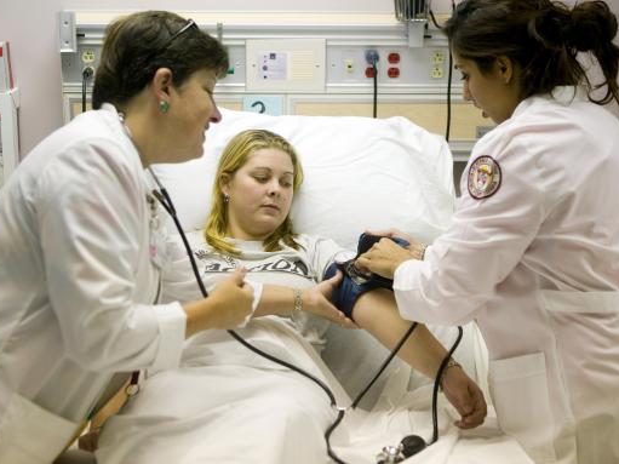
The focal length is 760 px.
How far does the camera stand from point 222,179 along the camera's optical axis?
7.27 ft

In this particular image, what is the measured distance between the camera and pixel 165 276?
170cm

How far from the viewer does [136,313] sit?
120cm

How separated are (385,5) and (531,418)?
1.73 m

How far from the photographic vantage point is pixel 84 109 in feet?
8.76

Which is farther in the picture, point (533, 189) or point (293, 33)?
point (293, 33)

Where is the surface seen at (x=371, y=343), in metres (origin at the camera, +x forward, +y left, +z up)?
(1.98, -0.16, -0.29)

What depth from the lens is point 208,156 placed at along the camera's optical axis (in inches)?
93.9

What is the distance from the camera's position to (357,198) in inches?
90.8

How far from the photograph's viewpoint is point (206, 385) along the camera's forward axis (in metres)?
1.54

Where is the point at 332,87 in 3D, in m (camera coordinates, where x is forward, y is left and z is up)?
(2.73, -0.08, 0.52)

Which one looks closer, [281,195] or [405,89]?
[281,195]

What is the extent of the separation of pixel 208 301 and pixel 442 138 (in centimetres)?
150

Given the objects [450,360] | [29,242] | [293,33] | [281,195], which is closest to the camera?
[29,242]

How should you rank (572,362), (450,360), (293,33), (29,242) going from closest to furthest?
(29,242), (572,362), (450,360), (293,33)

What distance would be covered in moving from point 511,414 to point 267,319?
1.95ft

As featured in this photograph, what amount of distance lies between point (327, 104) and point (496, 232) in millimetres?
1439

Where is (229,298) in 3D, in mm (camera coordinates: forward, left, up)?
(1327, 139, -116)

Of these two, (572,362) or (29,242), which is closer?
(29,242)

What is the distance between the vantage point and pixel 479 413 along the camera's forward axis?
5.37 feet

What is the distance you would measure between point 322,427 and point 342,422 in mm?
108

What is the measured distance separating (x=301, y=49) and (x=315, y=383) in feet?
4.66

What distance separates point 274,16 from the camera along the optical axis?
2.72 m
